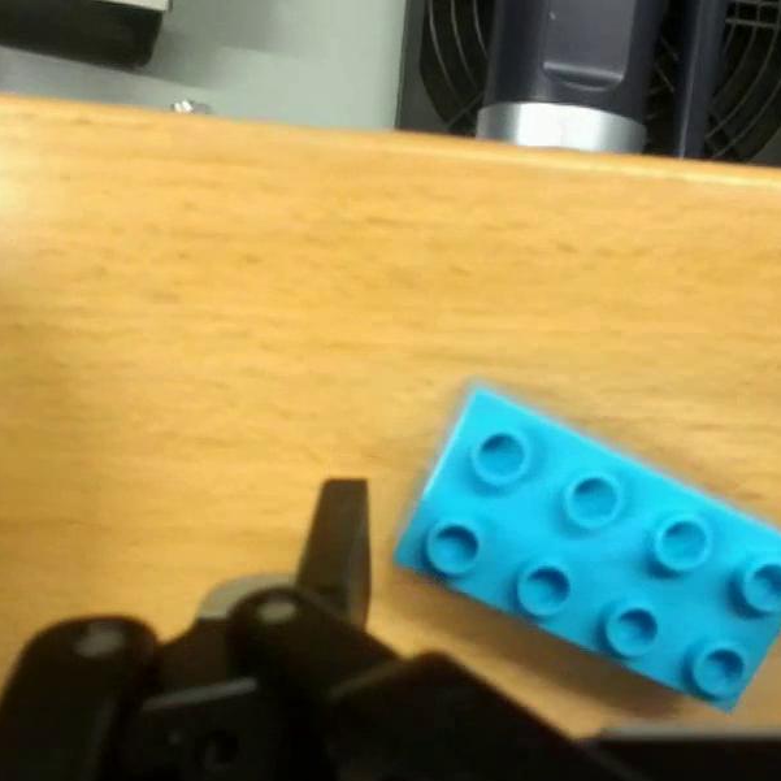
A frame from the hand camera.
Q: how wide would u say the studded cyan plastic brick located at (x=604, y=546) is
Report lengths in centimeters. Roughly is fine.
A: 3 cm
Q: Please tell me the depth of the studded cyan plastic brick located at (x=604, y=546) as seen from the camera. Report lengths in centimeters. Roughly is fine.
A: 16 cm
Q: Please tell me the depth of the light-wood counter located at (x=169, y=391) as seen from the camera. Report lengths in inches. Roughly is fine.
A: 6 in
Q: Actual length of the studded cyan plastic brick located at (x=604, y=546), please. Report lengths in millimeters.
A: 67 mm
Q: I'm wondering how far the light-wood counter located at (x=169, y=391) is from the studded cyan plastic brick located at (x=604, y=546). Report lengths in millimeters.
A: 80 mm
